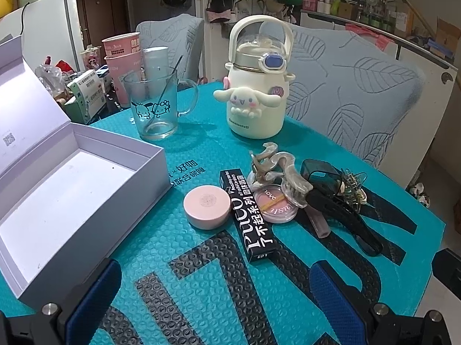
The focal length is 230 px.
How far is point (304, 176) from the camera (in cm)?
25.8
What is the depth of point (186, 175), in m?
0.303
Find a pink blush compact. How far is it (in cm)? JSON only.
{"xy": [274, 206], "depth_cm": 24.6}
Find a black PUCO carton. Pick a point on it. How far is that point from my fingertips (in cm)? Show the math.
Where the fingertips would meet: pixel (212, 253), depth ≈ 13.1 cm
Black PUCO carton: pixel (256, 235), depth ≈ 21.3 cm
Ahead = object depth - fingertip depth = 21.3 - 13.1 = 8.2 cm
Right of the fingertips ≈ 4.2 cm
Down from the fingertips ≈ 0.5 cm
Straight-line distance = √(ahead² + right² + down²) = √(8.2² + 4.2² + 0.5²) = 9.2 cm
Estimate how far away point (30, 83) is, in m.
0.287
